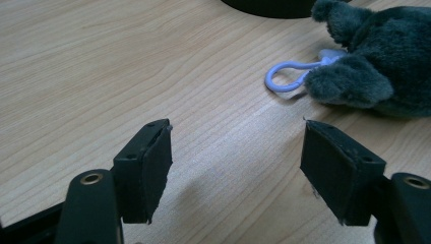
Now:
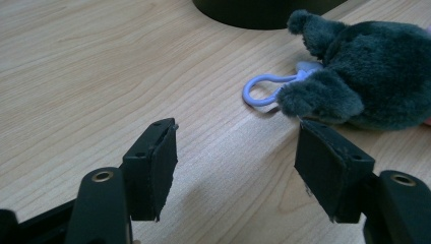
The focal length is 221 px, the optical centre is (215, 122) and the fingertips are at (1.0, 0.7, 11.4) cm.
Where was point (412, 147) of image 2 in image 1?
out of view
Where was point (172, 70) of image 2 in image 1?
[194, 56]
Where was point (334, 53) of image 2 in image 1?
[362, 39]
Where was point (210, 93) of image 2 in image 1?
[233, 78]
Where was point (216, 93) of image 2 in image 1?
[238, 79]
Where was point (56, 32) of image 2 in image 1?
[80, 18]
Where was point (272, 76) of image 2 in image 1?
[295, 63]
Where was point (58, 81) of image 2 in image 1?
[83, 66]
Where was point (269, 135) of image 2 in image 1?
[292, 120]
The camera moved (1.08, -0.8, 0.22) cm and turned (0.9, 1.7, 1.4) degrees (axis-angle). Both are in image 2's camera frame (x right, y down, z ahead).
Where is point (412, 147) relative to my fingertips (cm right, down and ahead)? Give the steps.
Match in image 1: out of view, so can't triangulate
Depth by eye ≈ 13.0 cm
Right of the camera = (x − centre x) × depth / focal length = (412 − 215) × 13.0 / 221 = 11.6 cm
Down from the camera = (y − centre y) × depth / focal length = (147 − 122) × 13.0 / 221 = 1.5 cm
Offset = (right, down, depth) − fingertips = (11.6, 1.5, 13.0) − (1.0, 0.7, 11.4) = (10.6, 0.8, 1.6) cm
Between the fingers? no
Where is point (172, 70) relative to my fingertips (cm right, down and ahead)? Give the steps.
Match in image 1: (194, 56)
Lens distortion: small
Corrected for the turn = (194, 56) rotated by (-0.9, -1.7, -1.4) degrees = (186, 60)
Parallax in x = 186 − 172 = 14 px
Pixels from centre = 186 − 215 = -29 px
Depth = (focal length × move right − pixels from centre × move ahead) / parallax = (221 × 1.08 − (-29) × 0.22) / 14 = (238.68 − (-6.38)) / 14 = 245.06 / 14 = 17.5 cm
Right of the camera = (x − centre x) × depth / focal length = (172 − 215) × 17.5 / 221 = -3.4 cm
Down from the camera = (y − centre y) × depth / focal length = (70 − 122) × 17.5 / 221 = -4.1 cm
Offset = (right, down, depth) − fingertips = (-3.4, -4.1, 17.5) − (1.0, 0.7, 11.4) = (-4.4, -4.8, 6.1) cm
Between the fingers? no
